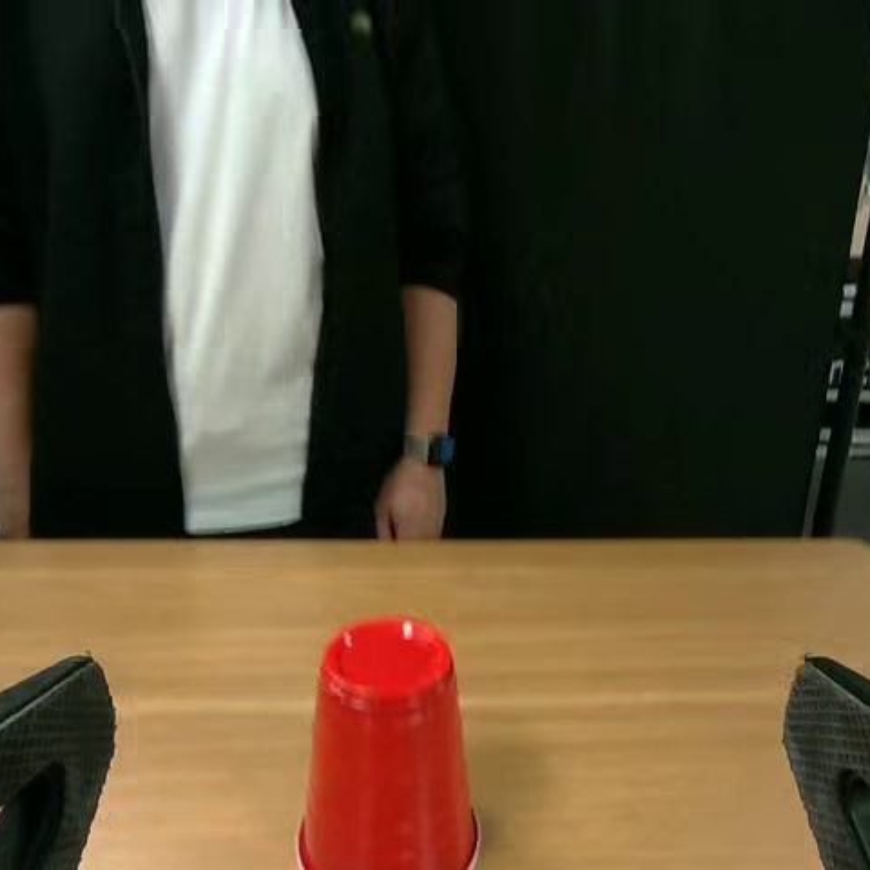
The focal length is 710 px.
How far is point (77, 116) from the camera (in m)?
0.589
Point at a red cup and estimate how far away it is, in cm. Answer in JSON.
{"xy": [390, 807], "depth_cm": 31.4}
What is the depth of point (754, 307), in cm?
79.6
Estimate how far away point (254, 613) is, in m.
0.566
